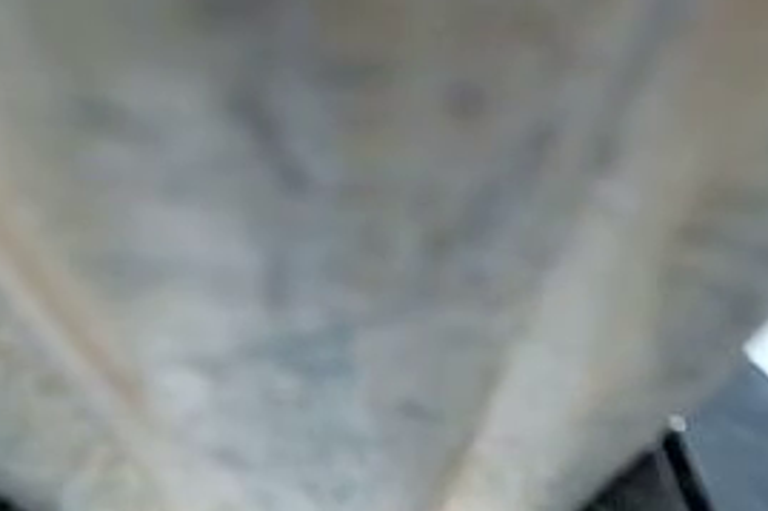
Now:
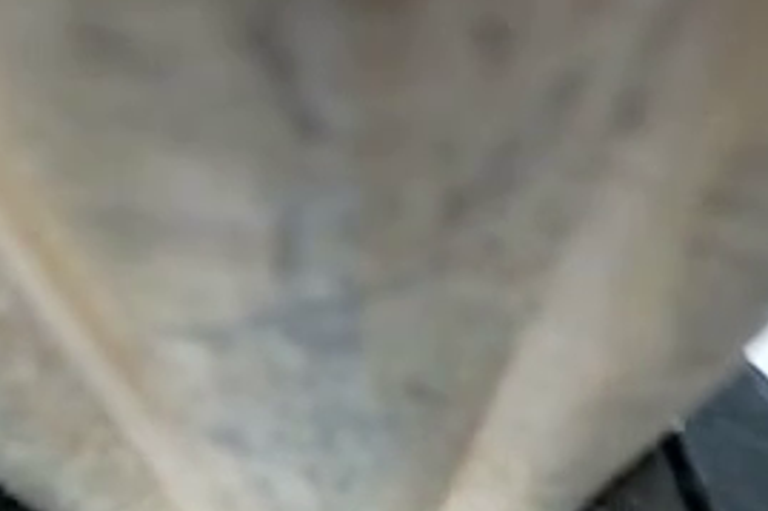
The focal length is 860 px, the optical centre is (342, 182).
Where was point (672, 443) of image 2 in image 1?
on the gripper
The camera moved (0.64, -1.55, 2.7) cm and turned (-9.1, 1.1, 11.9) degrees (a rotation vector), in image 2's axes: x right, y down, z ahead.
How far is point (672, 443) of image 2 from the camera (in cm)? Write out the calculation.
Same point in image 1: it moves with the camera, so can't triangulate
Estimated depth: about 6.2 cm
